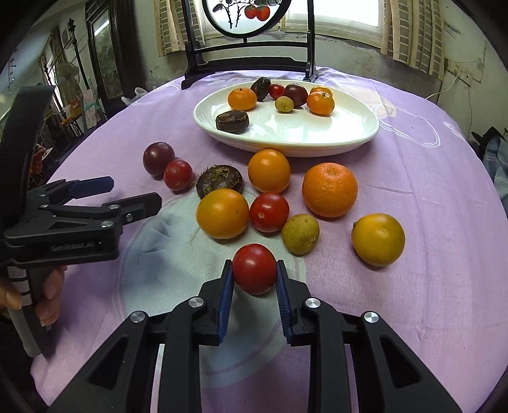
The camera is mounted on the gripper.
Prompt: What is the Euclidean distance between the cherry tomato at (253, 266) and the plate at (300, 134)? Round it. Don't use digits.
Response: eighteen centimetres

Prompt: Does the cherry tomato at (253, 266) have a width larger than 1.1 centimetres? (yes/no)
Response: yes

Prompt: What does the red tomato at (269, 213) measure across? Round it. Don't use digits.
Response: three centimetres

Prompt: How far into the scene is the red tomato at (269, 213), counting from the camera? Round it. Don't use digits.
Response: thirteen centimetres

